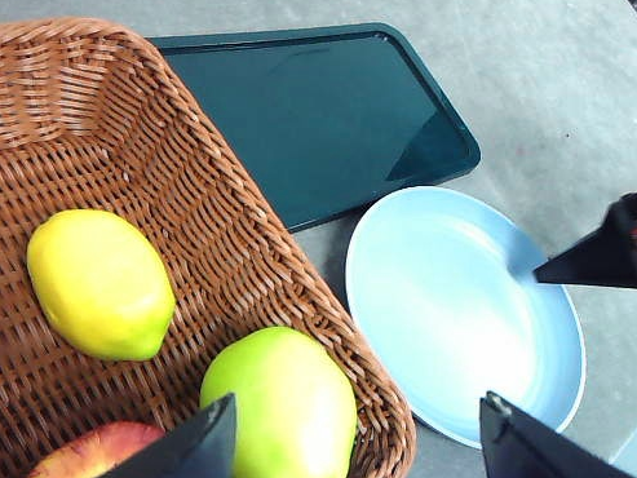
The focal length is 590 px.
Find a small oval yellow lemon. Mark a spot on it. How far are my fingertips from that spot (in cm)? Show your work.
Where the fingertips would meet: pixel (364, 434), depth ≈ 12.3 cm
Small oval yellow lemon: pixel (101, 282), depth ≈ 25.5 cm
Forward = object depth − fingertip depth = 25.5 − 12.3 = 13.2 cm
Right of the fingertips ≈ -11.3 cm
Down from the fingertips ≈ -3.5 cm
Straight-line distance = √(forward² + right² + down²) = √(13.2² + (-11.3)² + (-3.5)²) = 17.7 cm
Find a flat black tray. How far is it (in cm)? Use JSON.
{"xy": [312, 114], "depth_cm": 44.7}
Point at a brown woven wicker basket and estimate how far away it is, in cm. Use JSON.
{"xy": [93, 100], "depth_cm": 33.7}
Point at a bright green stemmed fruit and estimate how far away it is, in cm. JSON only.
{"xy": [283, 416], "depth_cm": 24.7}
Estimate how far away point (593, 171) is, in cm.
60.4
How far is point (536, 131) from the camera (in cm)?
59.0
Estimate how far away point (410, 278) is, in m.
0.423
